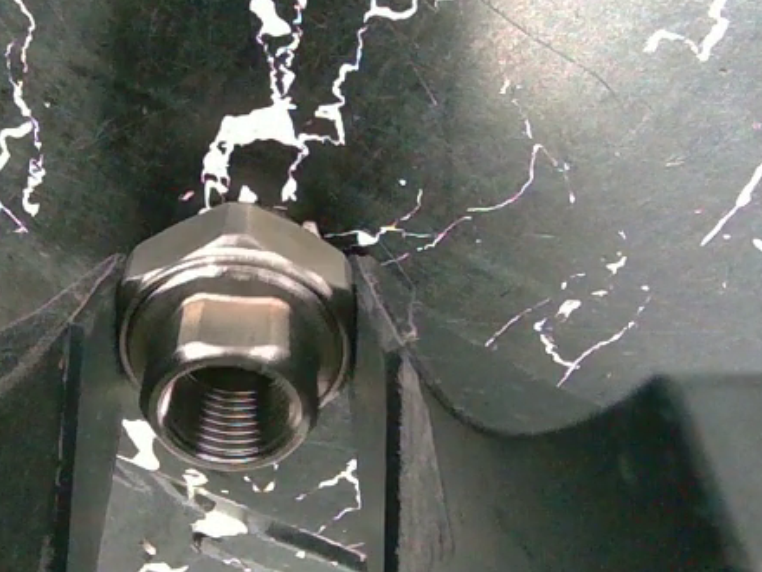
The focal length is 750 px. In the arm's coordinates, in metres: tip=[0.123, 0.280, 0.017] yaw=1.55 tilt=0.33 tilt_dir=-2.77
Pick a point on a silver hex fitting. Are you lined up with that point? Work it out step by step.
Silver hex fitting: pixel (236, 305)
Going straight down, the gripper lands at: (237, 273)
Error right in the picture ~ 0.005 m
Error up in the picture ~ 0.016 m, after correcting for the viewing angle (in raw pixels, the point is below the landing spot)
Picture right, in the arm's axes = (cos(yaw), sin(yaw)) = (cos(1.55), sin(1.55)) = (0.021, 1.000)
Picture up, in the arm's axes = (-sin(yaw), cos(yaw)) = (-1.000, 0.021)
Move = error right * picture right + error up * picture up = 0.005 * (0.021, 1.000) + 0.016 * (-1.000, 0.021) = (-0.016, 0.005) m
Target = tip + move = (0.123, 0.280) + (-0.016, 0.005) = (0.107, 0.285) m
Length of the move = sqrt((-0.016)**2 + 0.005**2) = 0.017 m
Lined up (within 0.02 m)? 0.017 < 0.02, so yes
